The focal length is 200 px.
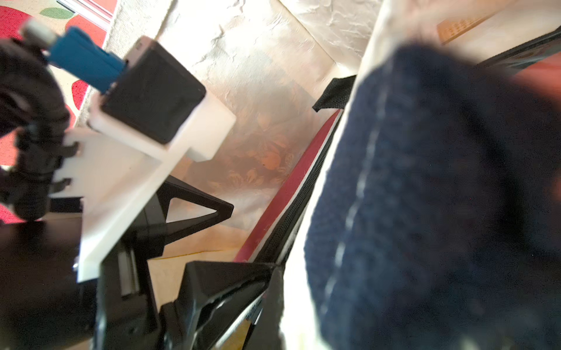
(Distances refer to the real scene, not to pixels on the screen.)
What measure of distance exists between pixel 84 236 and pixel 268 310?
0.265 ft

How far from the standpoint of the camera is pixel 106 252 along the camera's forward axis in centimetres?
8.3

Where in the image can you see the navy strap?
(440, 197)

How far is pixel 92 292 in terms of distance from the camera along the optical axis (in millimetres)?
86

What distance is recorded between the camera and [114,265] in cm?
8.8

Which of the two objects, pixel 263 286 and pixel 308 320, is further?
pixel 263 286

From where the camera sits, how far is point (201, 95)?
84mm

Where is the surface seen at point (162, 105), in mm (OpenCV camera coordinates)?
(-47, -24, 78)

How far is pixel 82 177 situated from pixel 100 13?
852 mm

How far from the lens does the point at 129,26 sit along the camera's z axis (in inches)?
5.49

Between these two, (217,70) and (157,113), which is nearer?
(157,113)

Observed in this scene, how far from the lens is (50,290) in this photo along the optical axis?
7.8 cm

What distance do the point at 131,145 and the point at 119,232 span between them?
0.126 feet

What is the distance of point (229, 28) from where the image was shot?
179 millimetres

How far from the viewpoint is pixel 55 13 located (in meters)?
0.57

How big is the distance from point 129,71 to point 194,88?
0.072ft

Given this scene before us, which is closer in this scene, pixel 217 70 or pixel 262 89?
pixel 217 70

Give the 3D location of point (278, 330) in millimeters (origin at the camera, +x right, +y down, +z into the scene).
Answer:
(-1, 47, 61)
